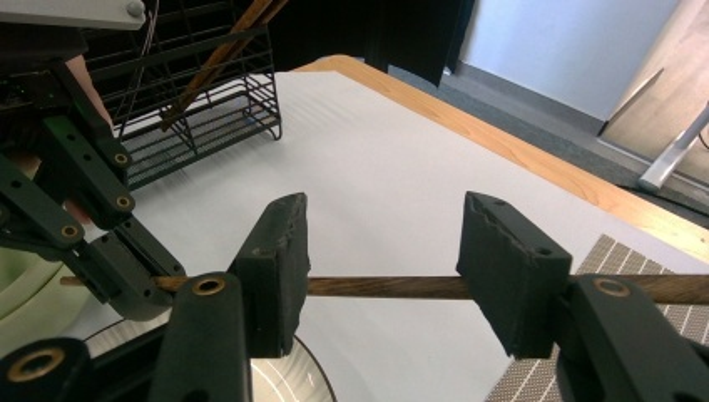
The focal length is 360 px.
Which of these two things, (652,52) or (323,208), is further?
(652,52)

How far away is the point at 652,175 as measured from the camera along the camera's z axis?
1354 mm

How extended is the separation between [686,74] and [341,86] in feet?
8.13

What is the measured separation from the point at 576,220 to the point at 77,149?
0.38 m

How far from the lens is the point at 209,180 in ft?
1.20

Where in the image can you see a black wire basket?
(201, 118)

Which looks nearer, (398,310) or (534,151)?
(398,310)

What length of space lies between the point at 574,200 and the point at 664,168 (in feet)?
4.63

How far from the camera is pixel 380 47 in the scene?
5.099ft

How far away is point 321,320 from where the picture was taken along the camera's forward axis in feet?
0.87

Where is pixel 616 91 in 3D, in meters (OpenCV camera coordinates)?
(1.059, -0.437, 1.451)

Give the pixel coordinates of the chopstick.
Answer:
(385,287)

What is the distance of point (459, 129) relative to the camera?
0.48 metres

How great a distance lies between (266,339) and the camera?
0.246ft

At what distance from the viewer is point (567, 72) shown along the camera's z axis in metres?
1.55

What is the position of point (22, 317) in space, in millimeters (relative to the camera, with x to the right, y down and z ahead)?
(-184, 65, 201)

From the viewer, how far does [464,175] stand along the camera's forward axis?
1.268ft

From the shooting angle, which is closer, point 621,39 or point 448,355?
point 448,355

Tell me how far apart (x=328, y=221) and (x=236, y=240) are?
3.23 inches
